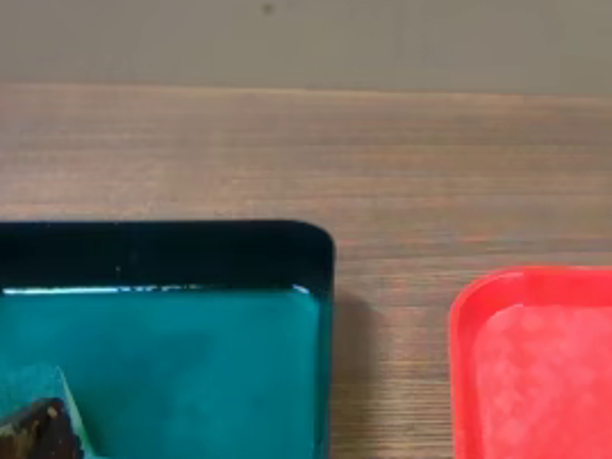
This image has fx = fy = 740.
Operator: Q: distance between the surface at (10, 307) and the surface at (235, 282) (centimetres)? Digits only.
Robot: 10.6
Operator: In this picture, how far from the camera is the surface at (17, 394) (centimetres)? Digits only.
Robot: 30.3
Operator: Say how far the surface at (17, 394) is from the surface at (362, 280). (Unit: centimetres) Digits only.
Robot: 17.1
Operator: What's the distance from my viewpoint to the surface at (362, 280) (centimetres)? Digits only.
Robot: 40.1
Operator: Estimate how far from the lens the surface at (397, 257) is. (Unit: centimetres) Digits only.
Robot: 41.5
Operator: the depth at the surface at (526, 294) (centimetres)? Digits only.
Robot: 36.8
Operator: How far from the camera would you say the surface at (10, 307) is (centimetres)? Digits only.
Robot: 39.2
